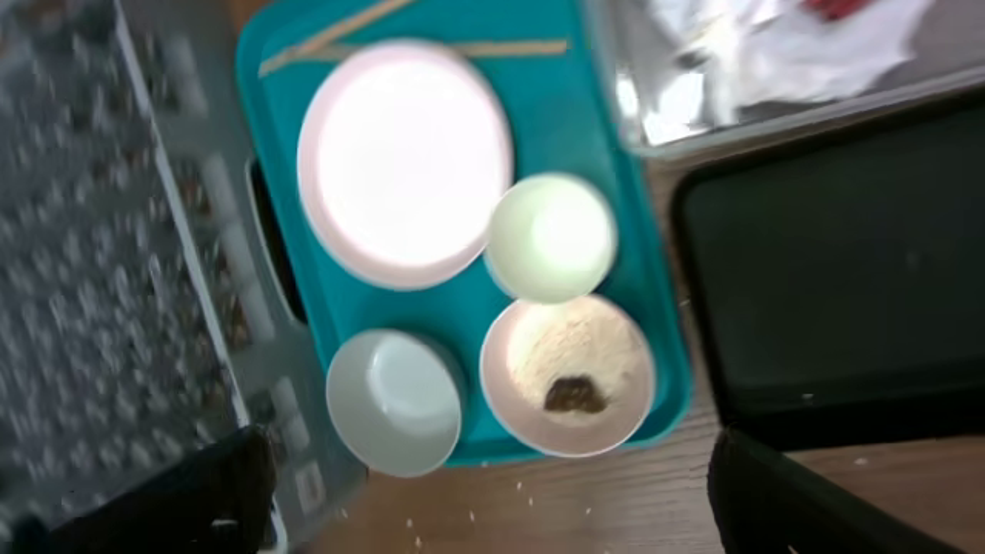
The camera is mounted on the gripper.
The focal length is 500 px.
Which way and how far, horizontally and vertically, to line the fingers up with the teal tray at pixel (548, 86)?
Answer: Move 4.1cm right and 4.5cm up.
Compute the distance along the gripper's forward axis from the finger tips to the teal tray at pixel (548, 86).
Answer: 31.1cm ahead.
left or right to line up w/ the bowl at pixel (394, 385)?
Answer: Left, as far as I can tell.
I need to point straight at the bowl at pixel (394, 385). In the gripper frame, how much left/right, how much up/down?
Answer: It's 8.4cm left and 19.9cm down.
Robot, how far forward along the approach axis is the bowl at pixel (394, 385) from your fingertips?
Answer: Around 28.6cm forward.
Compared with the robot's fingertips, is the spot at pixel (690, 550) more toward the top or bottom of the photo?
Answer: The spot at pixel (690, 550) is nearer the bottom of the photo than the robot's fingertips.
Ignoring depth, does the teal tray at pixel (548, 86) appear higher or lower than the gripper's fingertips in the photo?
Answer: In the photo, the teal tray at pixel (548, 86) appears higher than the gripper's fingertips.
